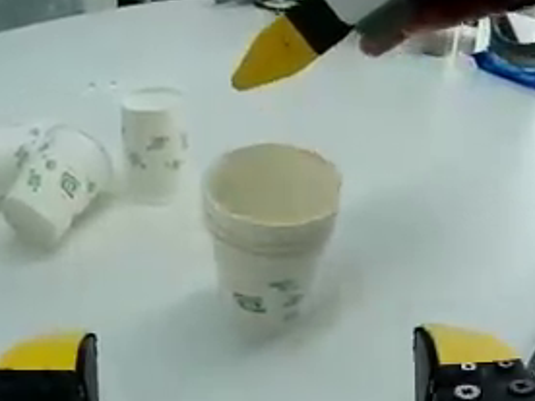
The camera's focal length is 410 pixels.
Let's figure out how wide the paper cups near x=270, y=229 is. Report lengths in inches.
About 2.6 in, judging by the image.

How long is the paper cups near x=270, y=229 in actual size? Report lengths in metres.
Around 0.100 m, longest side.

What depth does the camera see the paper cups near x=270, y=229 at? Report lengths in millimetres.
Looks like 191 mm.

